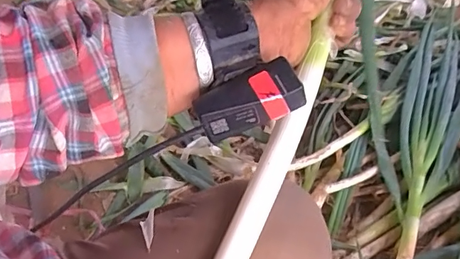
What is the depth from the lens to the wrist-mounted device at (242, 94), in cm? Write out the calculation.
Edges: (202, 127), (298, 78)
Actual size parallel to the image plane: about 6.6 cm
Size in pixels = sqrt((298 - 202)^2 + (127 - 78)^2) = 108 px
Focal length: about 430 px
Distance = focal length * actual size / size in pixels = 430 * 6.6 / 108 = 26.3 cm
